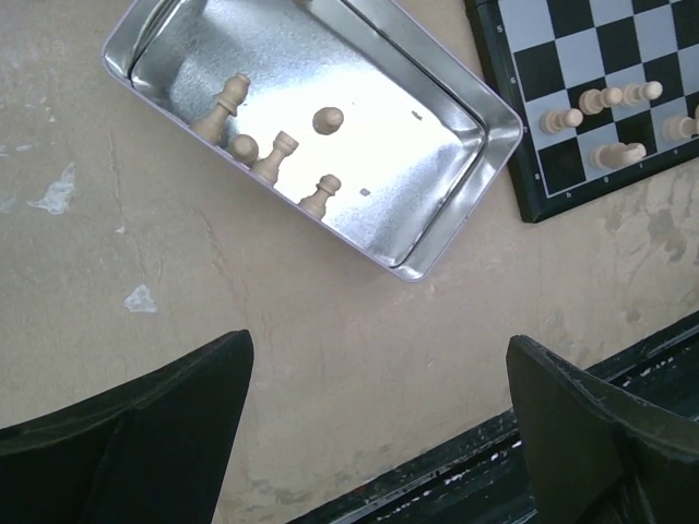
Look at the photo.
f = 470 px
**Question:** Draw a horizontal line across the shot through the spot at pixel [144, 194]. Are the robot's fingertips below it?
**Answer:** Yes

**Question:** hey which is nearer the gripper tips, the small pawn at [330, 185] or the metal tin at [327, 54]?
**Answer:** The small pawn

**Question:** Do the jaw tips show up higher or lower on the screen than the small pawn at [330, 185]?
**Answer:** Lower

